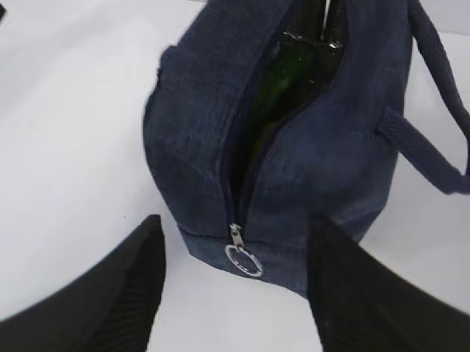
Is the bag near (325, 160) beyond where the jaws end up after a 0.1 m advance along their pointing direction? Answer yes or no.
no

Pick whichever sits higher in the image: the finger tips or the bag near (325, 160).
The bag near (325, 160) is higher in the image.

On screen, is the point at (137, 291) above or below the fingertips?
The point at (137, 291) appears below the fingertips in the 2D image.

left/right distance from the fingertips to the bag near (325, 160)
Centering the tool tip on the bag near (325, 160) calls for a sideways translation of 0.047 m right.

